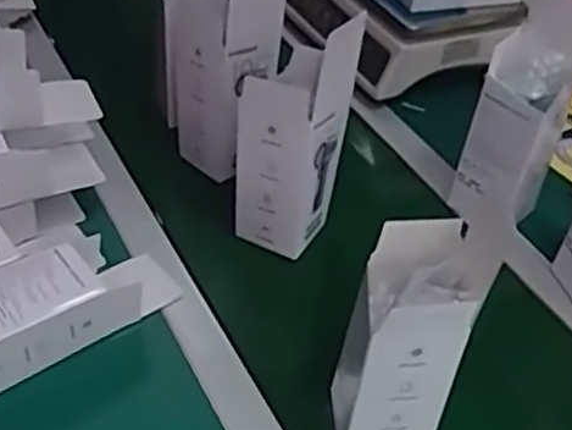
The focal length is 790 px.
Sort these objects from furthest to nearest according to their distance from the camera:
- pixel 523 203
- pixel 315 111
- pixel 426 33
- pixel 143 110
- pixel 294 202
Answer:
pixel 143 110 → pixel 426 33 → pixel 523 203 → pixel 294 202 → pixel 315 111

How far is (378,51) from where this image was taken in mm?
949

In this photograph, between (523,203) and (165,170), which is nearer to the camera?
(523,203)

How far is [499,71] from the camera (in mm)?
766

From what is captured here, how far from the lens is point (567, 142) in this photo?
988mm

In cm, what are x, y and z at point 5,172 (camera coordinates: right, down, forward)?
(-23.5, -3.5, 66.2)

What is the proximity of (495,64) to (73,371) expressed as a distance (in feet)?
1.591

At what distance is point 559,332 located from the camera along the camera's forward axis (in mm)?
748

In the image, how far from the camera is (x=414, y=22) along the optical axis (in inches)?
37.18

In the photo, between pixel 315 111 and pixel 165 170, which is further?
pixel 165 170

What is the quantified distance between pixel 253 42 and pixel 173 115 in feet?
0.544

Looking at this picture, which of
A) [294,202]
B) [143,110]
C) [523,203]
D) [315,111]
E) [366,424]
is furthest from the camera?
[143,110]

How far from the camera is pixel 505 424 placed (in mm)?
766

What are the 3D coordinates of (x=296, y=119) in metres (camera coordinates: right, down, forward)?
(0.010, -0.084, 0.693)

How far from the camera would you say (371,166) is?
105.3cm

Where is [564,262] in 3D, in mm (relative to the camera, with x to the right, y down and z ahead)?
(277, 47, 781)

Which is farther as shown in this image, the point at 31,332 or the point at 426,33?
the point at 426,33

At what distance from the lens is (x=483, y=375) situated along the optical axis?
0.770m

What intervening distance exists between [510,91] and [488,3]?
259mm

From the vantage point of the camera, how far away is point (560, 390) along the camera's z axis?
2.461ft

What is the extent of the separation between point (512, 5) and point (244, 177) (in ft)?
1.563

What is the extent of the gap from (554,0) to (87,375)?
20.70 inches

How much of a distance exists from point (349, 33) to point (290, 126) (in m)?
0.095
